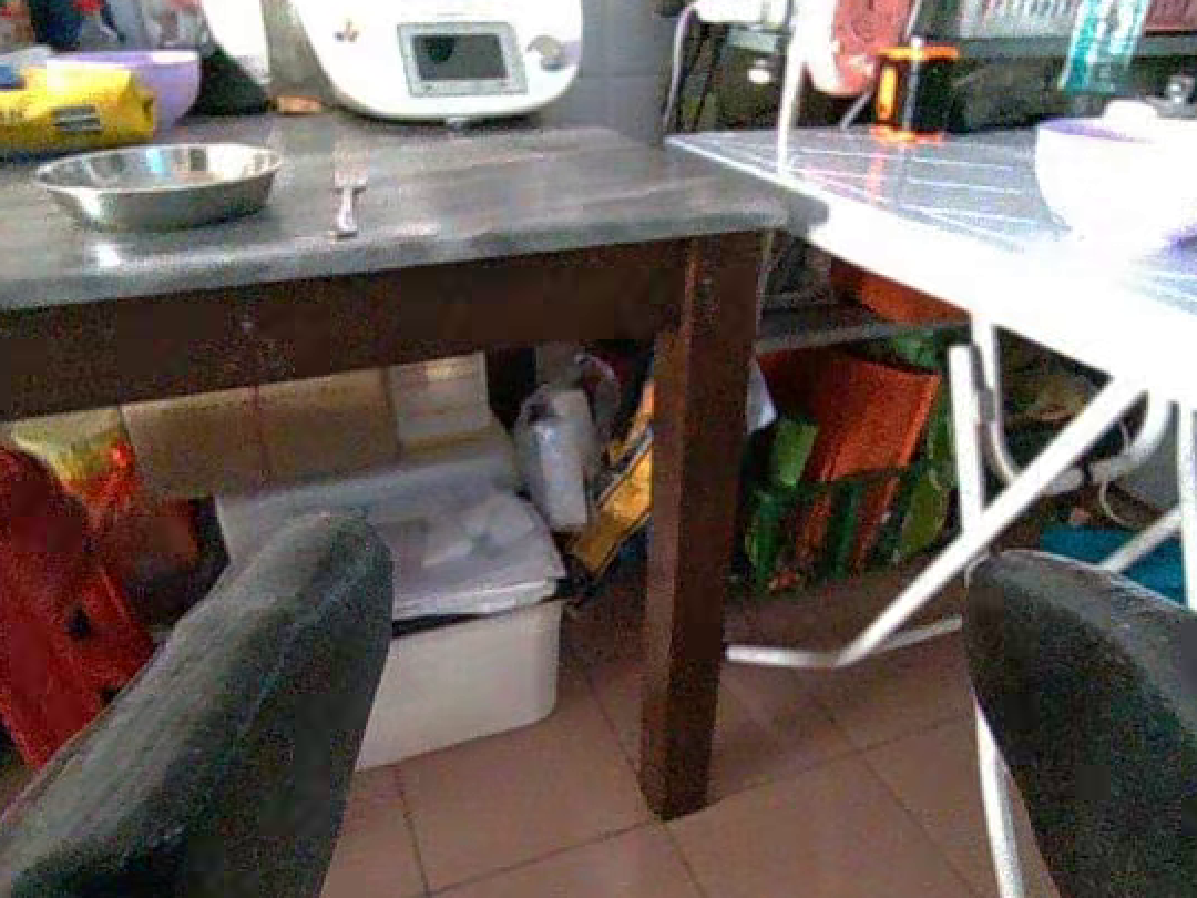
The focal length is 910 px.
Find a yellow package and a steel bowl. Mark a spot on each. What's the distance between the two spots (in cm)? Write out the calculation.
Yellow package: pixel (69, 107), depth ≈ 76.7 cm
Steel bowl: pixel (193, 200), depth ≈ 58.6 cm
Difference in the image plane ≈ 24.0 cm
Depth difference = 76.7 - 58.6 = 18.1 cm
Straight-line distance = √(difference in the image plane² + depth difference²) = √(24.0² + 18.1²) = 30.1 cm
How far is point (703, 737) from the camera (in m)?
1.022
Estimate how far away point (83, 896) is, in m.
0.055
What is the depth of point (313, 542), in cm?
9.0
